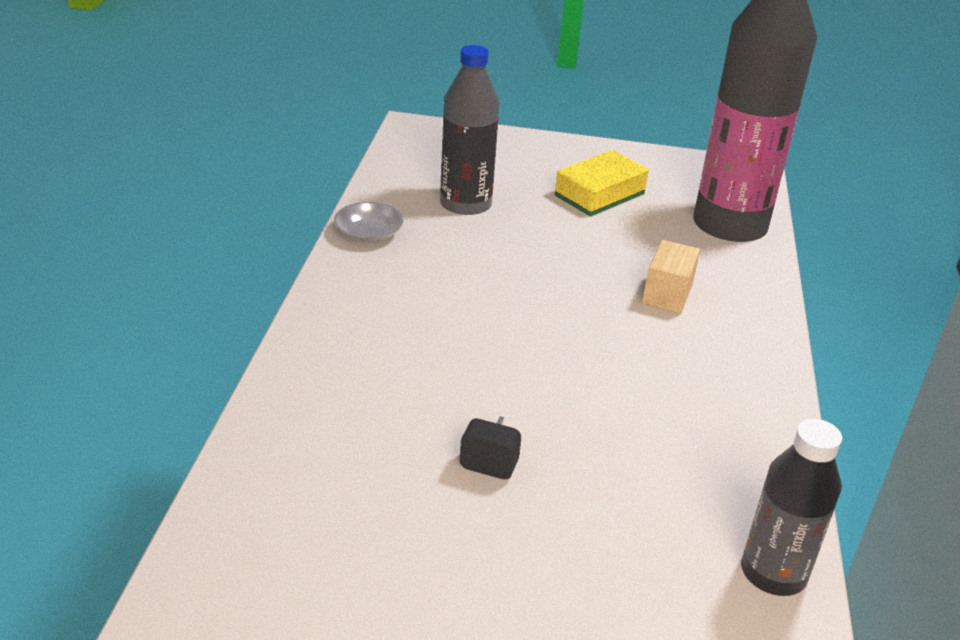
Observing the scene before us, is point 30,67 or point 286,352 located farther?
point 30,67

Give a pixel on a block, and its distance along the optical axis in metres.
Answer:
(671, 276), 1.070 metres

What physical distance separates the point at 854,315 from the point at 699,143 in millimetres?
897

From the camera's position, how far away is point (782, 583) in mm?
793

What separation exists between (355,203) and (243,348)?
116.3 centimetres

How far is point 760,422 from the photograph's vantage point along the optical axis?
96.1 cm

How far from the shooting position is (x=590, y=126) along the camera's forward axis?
3.27 meters

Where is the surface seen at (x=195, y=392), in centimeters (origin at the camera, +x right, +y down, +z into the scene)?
(-57.8, 14.7, 216.2)

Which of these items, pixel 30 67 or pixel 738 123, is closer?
pixel 738 123

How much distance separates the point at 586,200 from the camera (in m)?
1.23

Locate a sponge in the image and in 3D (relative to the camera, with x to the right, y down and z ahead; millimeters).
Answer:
[601, 182], at (141, -160, 1236)

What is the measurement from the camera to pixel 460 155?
1.18m

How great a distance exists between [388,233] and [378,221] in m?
0.05

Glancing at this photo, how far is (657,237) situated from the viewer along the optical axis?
1212 millimetres

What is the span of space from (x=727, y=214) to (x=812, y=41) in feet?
0.68

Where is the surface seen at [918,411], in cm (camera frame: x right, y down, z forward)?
(64.3, 13.4, 156.2)

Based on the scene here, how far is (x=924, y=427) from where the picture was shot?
1526 mm

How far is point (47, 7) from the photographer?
379.5 centimetres

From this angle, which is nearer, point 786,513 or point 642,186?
point 786,513
